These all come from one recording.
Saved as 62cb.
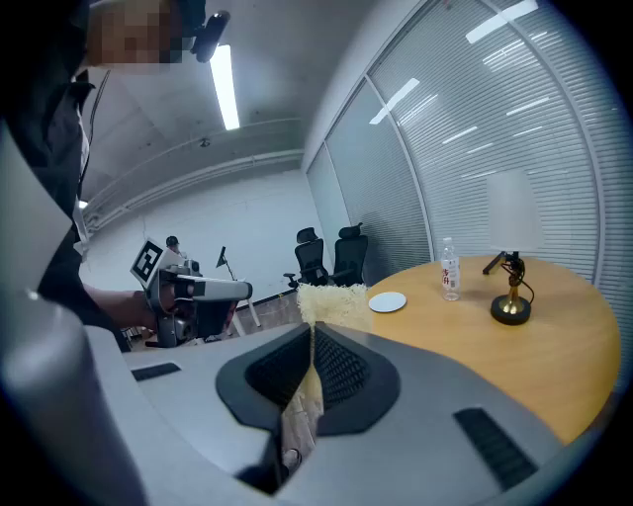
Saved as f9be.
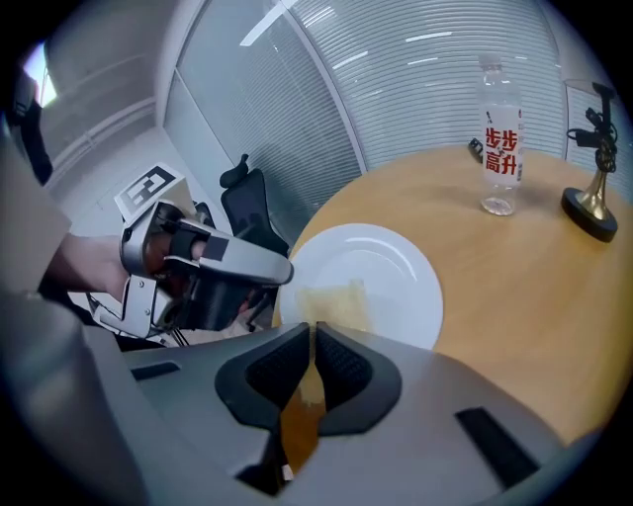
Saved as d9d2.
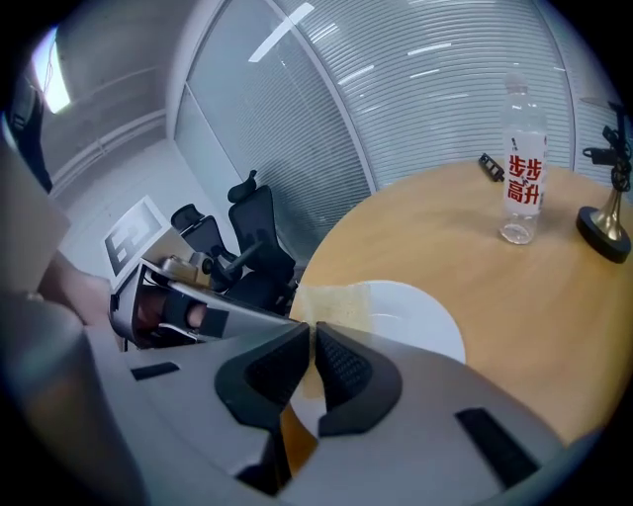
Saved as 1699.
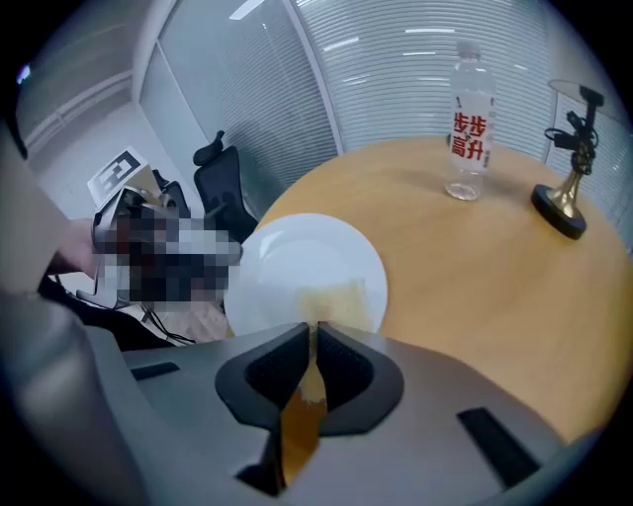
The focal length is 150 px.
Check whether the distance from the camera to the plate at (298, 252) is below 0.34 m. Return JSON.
{"value": true}
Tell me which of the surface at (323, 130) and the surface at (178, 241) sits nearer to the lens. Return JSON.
{"value": "surface at (178, 241)"}
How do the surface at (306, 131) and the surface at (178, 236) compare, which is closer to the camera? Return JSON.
{"value": "surface at (178, 236)"}
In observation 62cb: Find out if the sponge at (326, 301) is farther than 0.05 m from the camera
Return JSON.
{"value": true}
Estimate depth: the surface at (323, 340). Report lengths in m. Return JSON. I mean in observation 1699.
{"value_m": 0.09}
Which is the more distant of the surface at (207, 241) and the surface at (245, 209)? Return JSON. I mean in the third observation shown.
{"value": "surface at (207, 241)"}
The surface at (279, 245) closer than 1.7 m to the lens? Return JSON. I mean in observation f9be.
{"value": true}
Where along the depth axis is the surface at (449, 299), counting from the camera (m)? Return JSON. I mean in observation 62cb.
{"value_m": 0.43}
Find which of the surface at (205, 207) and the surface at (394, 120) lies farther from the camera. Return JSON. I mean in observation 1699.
{"value": "surface at (205, 207)"}
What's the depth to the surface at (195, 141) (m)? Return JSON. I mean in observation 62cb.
{"value_m": 1.74}
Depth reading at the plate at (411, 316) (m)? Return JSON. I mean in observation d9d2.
{"value_m": 0.14}
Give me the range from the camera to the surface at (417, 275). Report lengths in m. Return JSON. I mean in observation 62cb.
{"value_m": 0.73}
